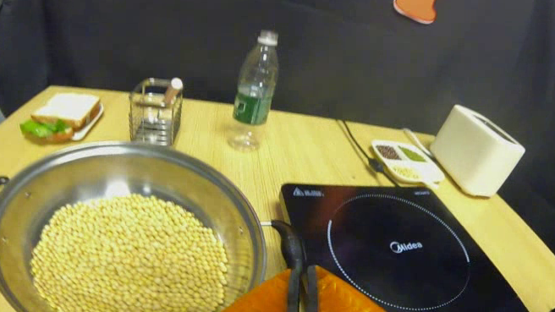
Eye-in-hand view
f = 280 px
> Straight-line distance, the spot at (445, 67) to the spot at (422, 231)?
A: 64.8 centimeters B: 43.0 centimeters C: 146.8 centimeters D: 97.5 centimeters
A
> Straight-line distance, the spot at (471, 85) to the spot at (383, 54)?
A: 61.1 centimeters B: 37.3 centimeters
B
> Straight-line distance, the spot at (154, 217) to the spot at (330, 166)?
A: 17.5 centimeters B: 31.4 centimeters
B
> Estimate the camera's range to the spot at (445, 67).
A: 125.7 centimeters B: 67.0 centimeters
B
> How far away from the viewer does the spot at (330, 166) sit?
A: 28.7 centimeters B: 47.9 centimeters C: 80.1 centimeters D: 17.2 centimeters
B
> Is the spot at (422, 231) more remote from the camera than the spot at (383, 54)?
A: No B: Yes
A
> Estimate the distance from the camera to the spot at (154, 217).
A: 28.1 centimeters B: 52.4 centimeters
A
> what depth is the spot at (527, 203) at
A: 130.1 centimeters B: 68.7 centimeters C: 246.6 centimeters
B
